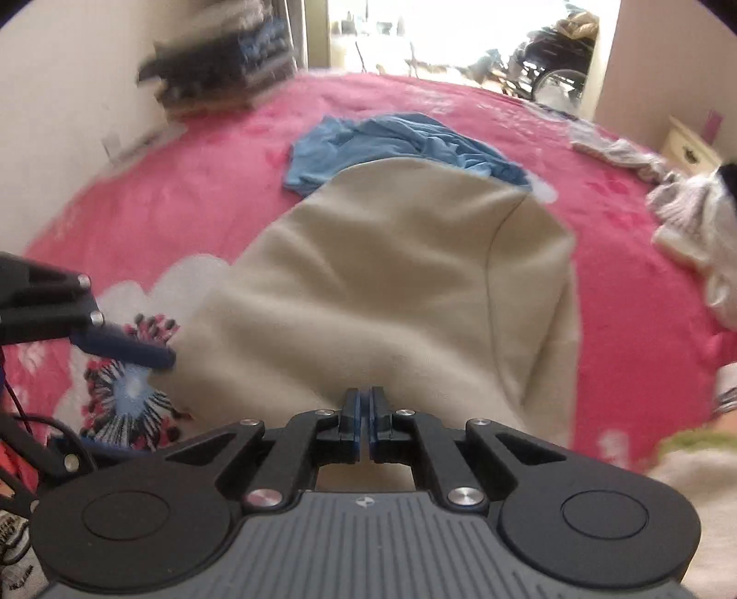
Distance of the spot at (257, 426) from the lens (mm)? Depth: 82 millimeters.
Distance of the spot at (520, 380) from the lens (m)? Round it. I'd say 0.18 meters.
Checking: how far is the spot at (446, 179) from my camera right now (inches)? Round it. Estimated at 10 inches.
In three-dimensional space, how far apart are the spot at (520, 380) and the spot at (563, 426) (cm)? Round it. It comes to 4 centimeters.
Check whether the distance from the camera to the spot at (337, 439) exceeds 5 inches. no
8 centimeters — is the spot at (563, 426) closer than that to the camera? no
